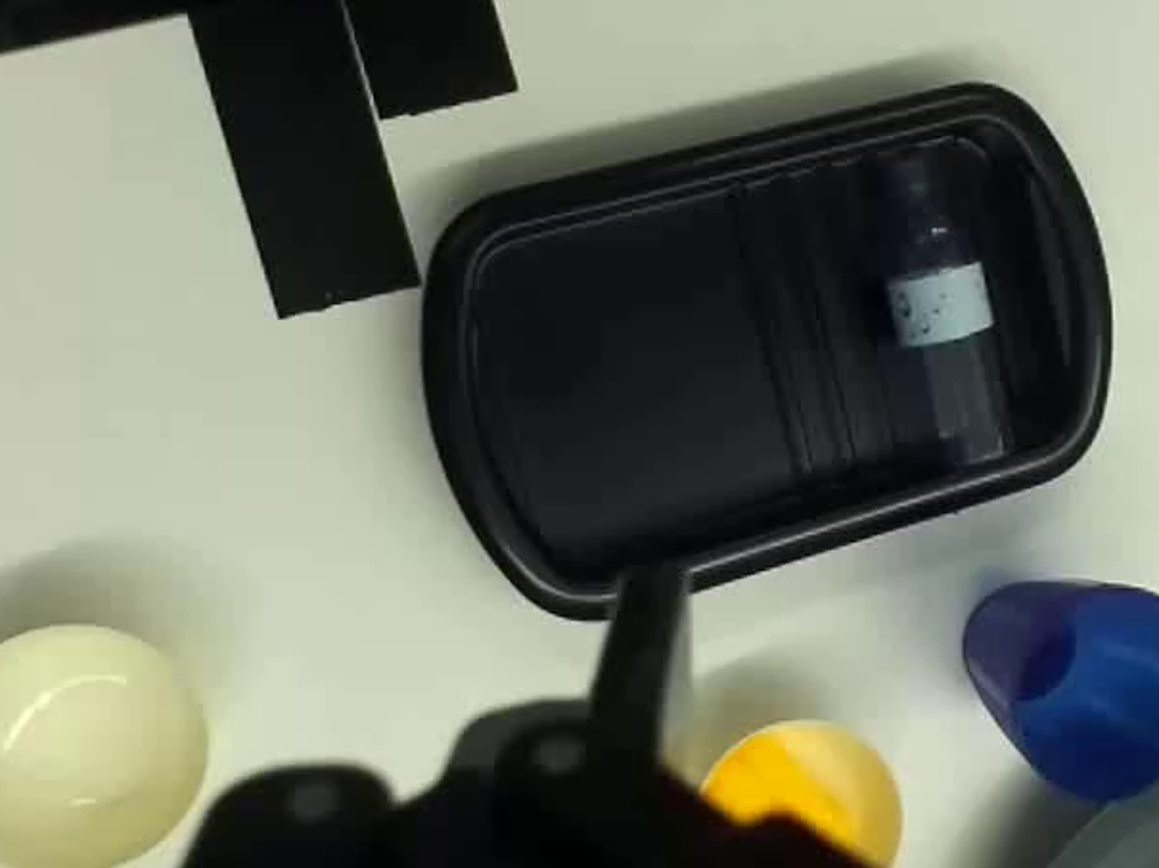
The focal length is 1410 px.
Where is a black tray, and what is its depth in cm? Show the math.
Pixel: (654, 319)
Endpoints: (435, 433), (1102, 266)
Apparent size = sqrt((1102 - 435)**2 + (433 - 266)**2) = 688 px
Real size ~ 25.5 cm
Depth = focal length * real size / apparent size = 1410 * 25.5 / 688 = 52.3 cm
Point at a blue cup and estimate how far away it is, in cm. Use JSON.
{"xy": [1087, 663], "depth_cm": 49.2}
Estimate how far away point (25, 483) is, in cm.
47.0
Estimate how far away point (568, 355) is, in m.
0.512
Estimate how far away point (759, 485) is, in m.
0.536
